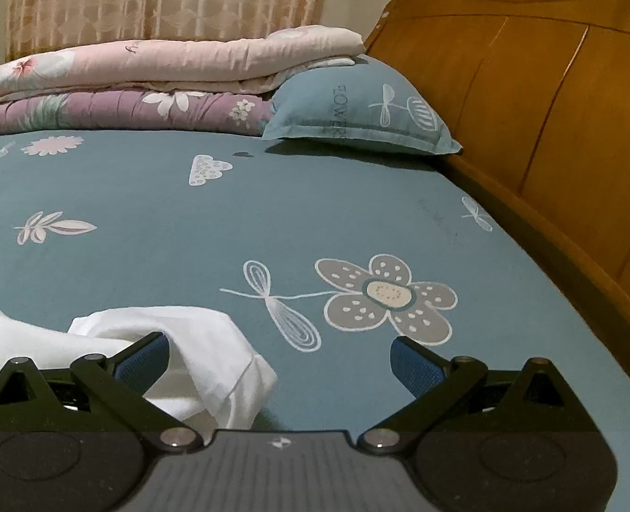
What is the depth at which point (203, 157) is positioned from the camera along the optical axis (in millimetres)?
587

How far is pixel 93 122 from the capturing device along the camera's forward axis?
26.06 inches

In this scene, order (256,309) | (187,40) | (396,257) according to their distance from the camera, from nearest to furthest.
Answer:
1. (256,309)
2. (396,257)
3. (187,40)

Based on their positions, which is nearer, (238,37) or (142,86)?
(142,86)

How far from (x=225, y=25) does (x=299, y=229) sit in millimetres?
2137

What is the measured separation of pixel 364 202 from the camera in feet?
1.758

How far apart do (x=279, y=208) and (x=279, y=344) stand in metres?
0.243

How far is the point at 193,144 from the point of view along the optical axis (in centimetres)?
64.3

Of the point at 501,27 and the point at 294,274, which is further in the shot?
the point at 501,27

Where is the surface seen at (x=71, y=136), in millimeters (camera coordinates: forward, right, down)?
(613, -557, -282)

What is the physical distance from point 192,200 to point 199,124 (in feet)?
1.242

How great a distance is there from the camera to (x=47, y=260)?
0.929ft

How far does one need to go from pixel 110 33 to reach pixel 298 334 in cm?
246.2

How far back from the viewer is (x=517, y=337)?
32.4cm

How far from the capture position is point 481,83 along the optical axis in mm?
653

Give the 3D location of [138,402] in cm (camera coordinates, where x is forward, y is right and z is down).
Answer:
(6.2, -3.7, 3.2)

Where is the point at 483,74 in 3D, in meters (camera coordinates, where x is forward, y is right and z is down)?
(0.646, 0.401, -0.414)

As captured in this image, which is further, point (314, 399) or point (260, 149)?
point (260, 149)

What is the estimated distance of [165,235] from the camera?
1.195ft

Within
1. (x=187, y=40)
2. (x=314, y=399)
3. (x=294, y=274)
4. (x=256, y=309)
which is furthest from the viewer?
(x=187, y=40)

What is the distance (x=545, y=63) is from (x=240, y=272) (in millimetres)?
667

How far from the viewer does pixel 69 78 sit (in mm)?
603

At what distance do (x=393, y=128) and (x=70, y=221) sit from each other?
63.2 centimetres
